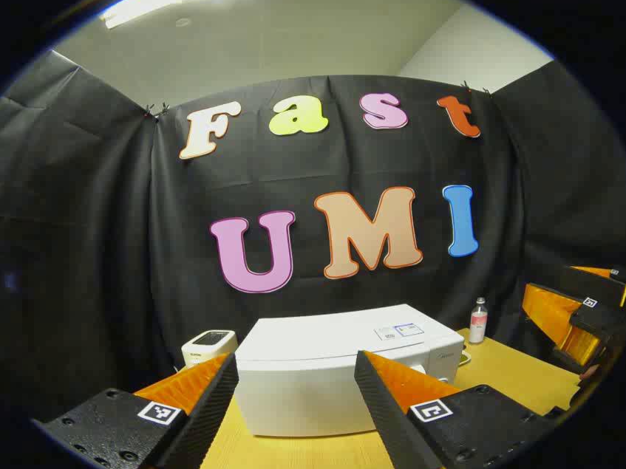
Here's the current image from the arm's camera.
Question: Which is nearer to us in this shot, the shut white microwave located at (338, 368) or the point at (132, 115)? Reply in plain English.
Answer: From the camera's viewpoint, the closer of the shut white microwave located at (338, 368) and the point at (132, 115) is the shut white microwave located at (338, 368).

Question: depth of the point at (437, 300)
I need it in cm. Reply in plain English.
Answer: Measured from the camera, the point at (437, 300) is 77 centimeters away.

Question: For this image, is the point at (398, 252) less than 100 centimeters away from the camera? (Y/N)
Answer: Y.

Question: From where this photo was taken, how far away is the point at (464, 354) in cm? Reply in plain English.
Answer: The camera is separated from the point at (464, 354) by 54 centimeters.

